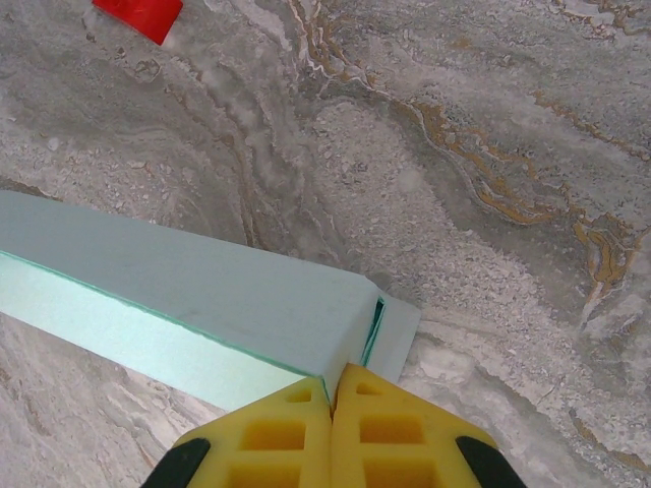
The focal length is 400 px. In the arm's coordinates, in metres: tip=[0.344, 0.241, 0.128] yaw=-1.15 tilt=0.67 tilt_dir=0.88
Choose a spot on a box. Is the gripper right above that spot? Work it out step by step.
Box: pixel (203, 284)
Going straight down, the gripper lands at: (404, 346)
Error right in the image ≈ -0.035 m
Error up in the image ≈ 0.027 m
Image right, in the arm's axes = (cos(yaw), sin(yaw)) = (cos(-1.15), sin(-1.15)) = (0.408, -0.913)
Image up, in the arm's axes = (-sin(yaw), cos(yaw)) = (0.913, 0.408)
Move = error right × image right + error up × image up = -0.035 × (0.408, -0.913) + 0.027 × (0.913, 0.408) = (0.010, 0.043) m
Target = tip + move = (0.344, 0.241) + (0.010, 0.043) = (0.354, 0.284) m
Length of the move = √(0.010² + 0.043²) = 0.044 m
Lined up (within 0.02 m)? 0.044 ≥ 0.02, so no
